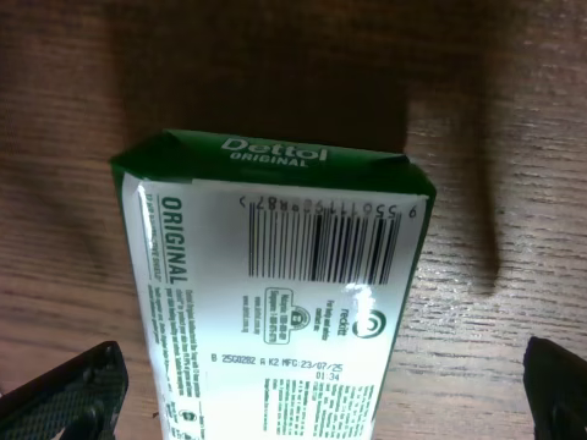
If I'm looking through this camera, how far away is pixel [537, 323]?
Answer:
about 108 millimetres
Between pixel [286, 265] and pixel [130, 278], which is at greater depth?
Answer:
pixel [130, 278]
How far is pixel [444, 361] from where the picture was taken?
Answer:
about 117 millimetres
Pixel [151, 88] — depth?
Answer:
about 86 millimetres
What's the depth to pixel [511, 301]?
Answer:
about 105 millimetres
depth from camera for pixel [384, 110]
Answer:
about 83 millimetres
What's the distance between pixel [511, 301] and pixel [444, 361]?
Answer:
about 28 millimetres
